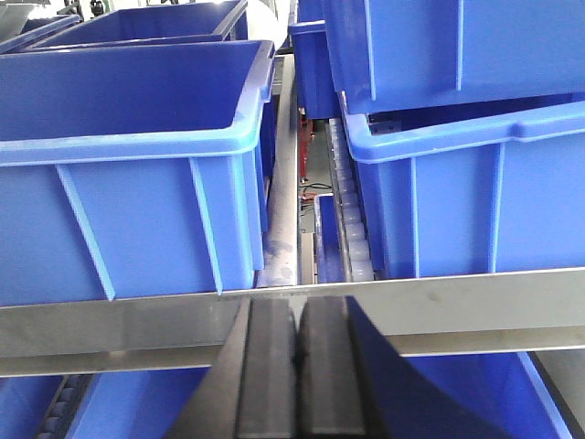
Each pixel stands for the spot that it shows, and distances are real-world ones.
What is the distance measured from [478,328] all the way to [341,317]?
0.372 meters

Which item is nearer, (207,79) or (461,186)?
(461,186)

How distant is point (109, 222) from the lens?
36.6 centimetres

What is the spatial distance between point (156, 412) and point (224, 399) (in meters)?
0.877

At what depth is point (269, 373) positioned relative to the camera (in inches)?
3.39

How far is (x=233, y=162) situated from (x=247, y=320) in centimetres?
24.1

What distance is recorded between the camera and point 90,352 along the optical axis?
43.5 centimetres

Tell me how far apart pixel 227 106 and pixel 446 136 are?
38.3 cm

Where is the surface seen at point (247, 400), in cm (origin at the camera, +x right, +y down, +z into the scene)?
(-0.8, 3.4, 7.9)

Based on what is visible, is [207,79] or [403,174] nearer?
[403,174]

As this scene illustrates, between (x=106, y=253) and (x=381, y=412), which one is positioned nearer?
(x=381, y=412)

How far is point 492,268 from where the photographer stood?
1.311 ft

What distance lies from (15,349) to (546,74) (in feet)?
1.750

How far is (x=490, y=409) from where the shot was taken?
82.9 cm

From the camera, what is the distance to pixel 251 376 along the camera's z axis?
0.086 m

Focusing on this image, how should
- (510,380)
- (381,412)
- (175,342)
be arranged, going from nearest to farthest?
1. (381,412)
2. (175,342)
3. (510,380)

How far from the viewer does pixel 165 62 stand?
61.3 centimetres

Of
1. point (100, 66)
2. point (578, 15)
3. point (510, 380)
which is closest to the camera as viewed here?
point (578, 15)

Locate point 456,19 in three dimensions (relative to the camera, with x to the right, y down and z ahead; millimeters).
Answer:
(122, -137, 338)

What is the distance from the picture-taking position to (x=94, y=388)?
79.7cm

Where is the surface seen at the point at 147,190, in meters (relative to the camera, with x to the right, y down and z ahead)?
(-0.111, -0.010, 0.349)

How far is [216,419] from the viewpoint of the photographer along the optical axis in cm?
7.3

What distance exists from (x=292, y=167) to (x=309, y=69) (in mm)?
221
